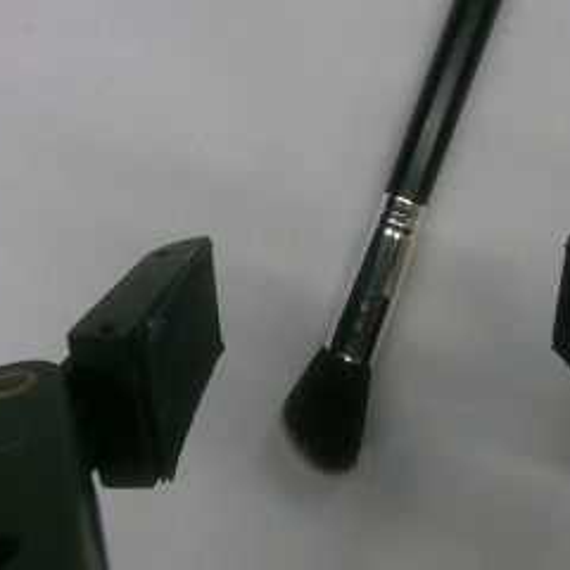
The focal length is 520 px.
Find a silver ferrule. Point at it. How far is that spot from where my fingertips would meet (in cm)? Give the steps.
Where the fingertips would meet: pixel (391, 314), depth ≈ 11.2 cm
Silver ferrule: pixel (381, 271), depth ≈ 14.2 cm
Forward = object depth - fingertip depth = 14.2 - 11.2 = 3.0 cm
Right of the fingertips ≈ -0.1 cm
Down from the fingertips ≈ -1.0 cm
Straight-line distance = sqrt(forward^2 + right^2 + down^2) = sqrt(3.0^2 + (-0.1)^2 + (-1.0)^2) = 3.2 cm
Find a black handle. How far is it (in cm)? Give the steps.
Pixel: (457, 53)
Edge pixels: (424, 89), (462, 103)
Size in the image = sqrt((462 - 424)^2 + (103 - 89)^2) = 40 px
True size ≈ 1.1 cm
Depth = focal length * true size / size in the image = 520 * 1.1 / 40 = 14.3 cm
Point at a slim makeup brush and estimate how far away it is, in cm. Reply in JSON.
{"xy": [328, 397], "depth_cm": 14.4}
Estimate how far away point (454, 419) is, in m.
0.155
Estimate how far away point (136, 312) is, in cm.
7.3
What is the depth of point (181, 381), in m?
0.084
